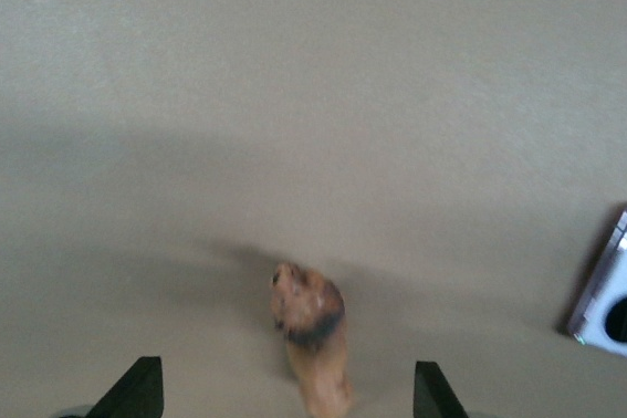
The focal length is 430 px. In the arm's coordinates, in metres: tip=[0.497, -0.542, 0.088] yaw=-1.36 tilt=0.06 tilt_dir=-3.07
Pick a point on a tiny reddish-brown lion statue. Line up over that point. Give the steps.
Tiny reddish-brown lion statue: at (313, 335)
Going straight down, the gripper lands at: (294, 347)
Offset right in the image ≈ 0.008 m
Offset up in the image ≈ 0.010 m
Image right, in the arm's axes = (cos(yaw), sin(yaw)) = (cos(-1.36), sin(-1.36)) = (0.209, -0.978)
Image up, in the arm's axes = (-sin(yaw), cos(yaw)) = (0.978, 0.209)
Move = offset right × image right + offset up × image up = 0.008 × (0.209, -0.978) + 0.010 × (0.978, 0.209) = (0.011, -0.006) m
New position = tip + move = (0.497, -0.542) + (0.011, -0.006) = (0.508, -0.548) m
Distance to move = √(0.011² + (-0.006)²) = 0.013 m
Lined up before moving (within 0.02 m)? 0.013 < 0.02, so yes
